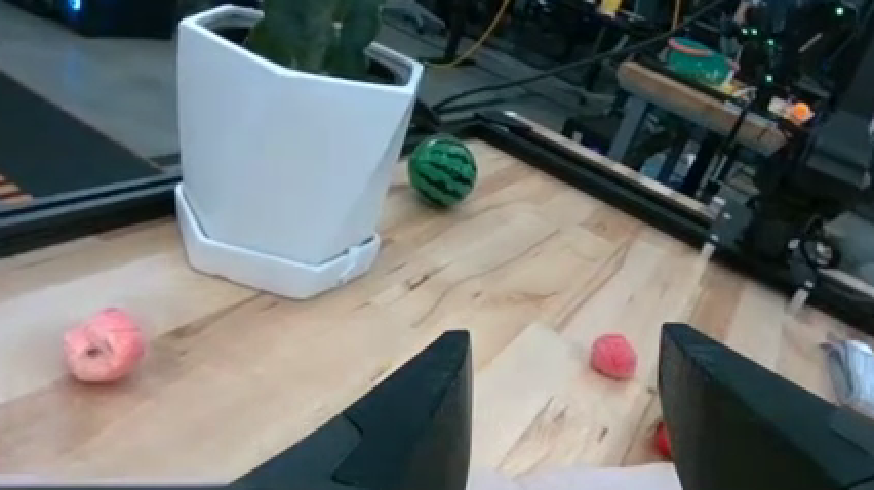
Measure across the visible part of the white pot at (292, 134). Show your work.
Real size ~ 12.1 cm
Edges: (182, 131), (389, 183)
Apparent size = sqrt((389 - 182)**2 + (183 - 131)**2) = 213 px
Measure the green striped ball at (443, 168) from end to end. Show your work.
Real size ~ 6.2 cm
Edges: (443, 136), (443, 206)
Apparent size = 206 - 136 = 70 px
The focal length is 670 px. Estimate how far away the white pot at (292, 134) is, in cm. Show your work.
Distance from the camera = focal length * real size / apparent size = 670 * 12.1 / 213 = 38.1 cm
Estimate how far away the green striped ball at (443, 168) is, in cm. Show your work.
Distance from the camera = focal length * real size / apparent size = 670 * 6.2 / 70 = 59.3 cm
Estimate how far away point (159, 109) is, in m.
2.45
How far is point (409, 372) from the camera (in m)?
0.09
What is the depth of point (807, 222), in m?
0.71
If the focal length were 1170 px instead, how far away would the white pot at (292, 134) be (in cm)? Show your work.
Distance from the camera = focal length * real size / apparent size = 1170 * 12.1 / 213 = 66.5 cm
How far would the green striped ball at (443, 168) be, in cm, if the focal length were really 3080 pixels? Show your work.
Distance from the camera = focal length * real size / apparent size = 3080 * 6.2 / 70 = 272.8 cm
